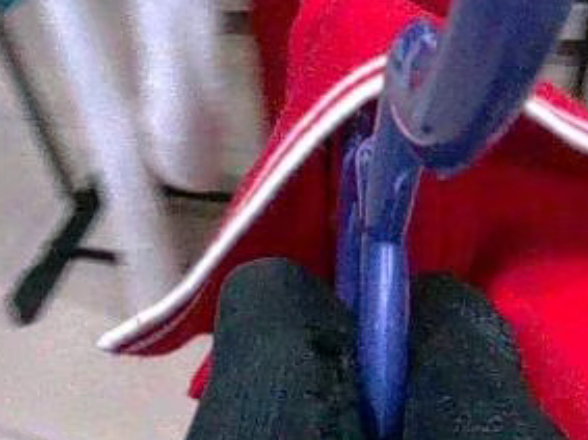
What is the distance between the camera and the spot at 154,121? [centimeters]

92.4 cm.

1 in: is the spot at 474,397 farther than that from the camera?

Yes.

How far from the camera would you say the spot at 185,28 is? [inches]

33.5 in.

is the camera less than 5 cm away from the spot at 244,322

No.

